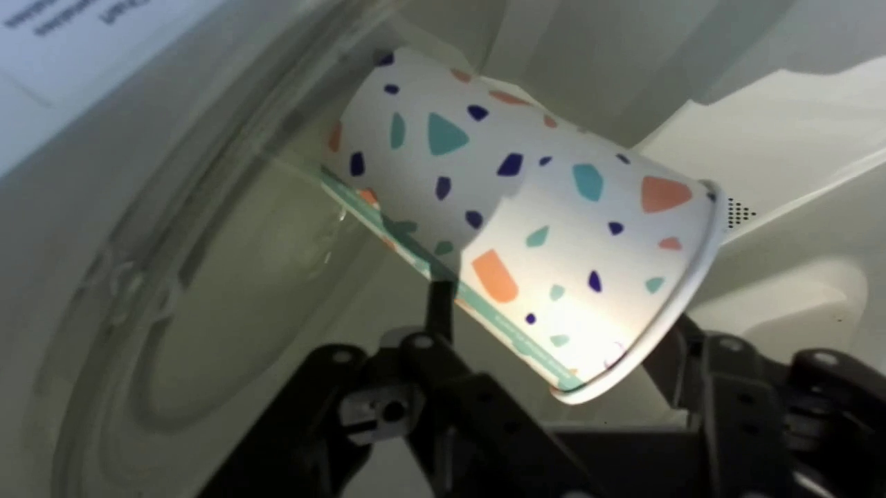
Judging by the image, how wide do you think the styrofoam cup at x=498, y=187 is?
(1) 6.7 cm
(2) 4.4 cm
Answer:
1
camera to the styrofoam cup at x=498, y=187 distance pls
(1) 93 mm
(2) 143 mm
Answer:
2
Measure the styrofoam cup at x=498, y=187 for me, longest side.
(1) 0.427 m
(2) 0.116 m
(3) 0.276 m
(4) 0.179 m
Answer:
2
